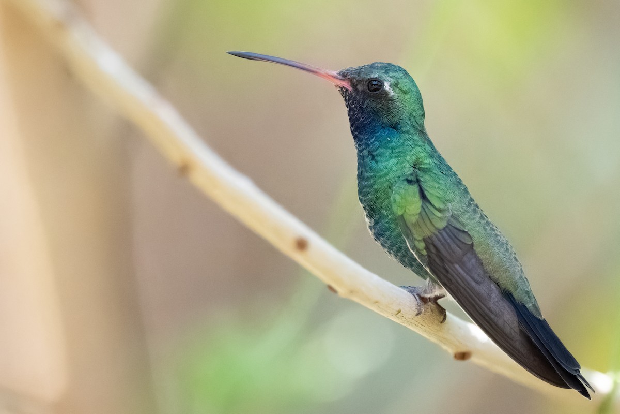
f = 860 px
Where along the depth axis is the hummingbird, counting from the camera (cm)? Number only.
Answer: 14.5
